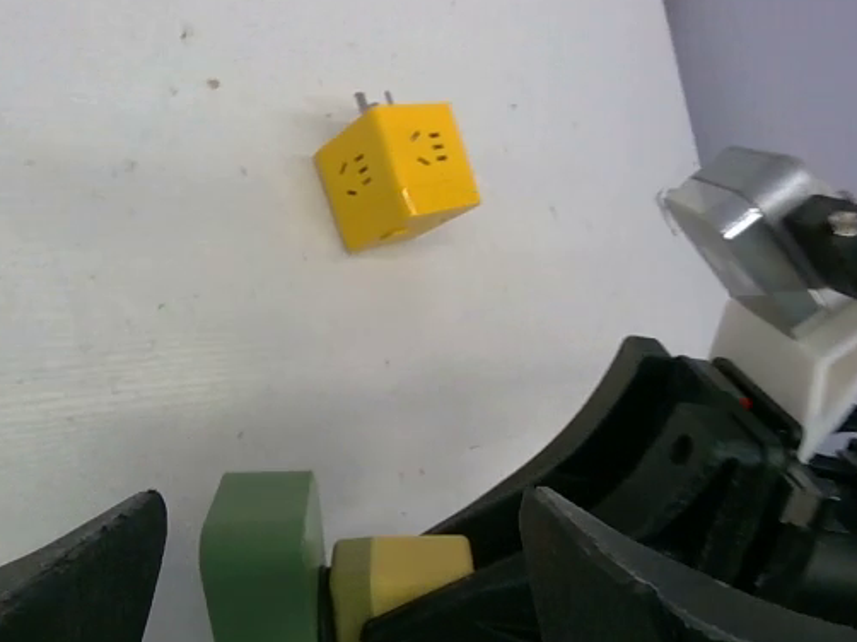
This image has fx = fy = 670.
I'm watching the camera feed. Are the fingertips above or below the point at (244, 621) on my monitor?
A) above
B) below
A)

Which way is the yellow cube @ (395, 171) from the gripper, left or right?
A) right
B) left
A)

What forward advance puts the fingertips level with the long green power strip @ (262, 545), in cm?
0.6 cm

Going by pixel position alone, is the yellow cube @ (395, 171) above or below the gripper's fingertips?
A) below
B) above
B)

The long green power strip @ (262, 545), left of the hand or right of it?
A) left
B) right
A)

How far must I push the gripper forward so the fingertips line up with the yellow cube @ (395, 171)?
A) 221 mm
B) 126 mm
A)

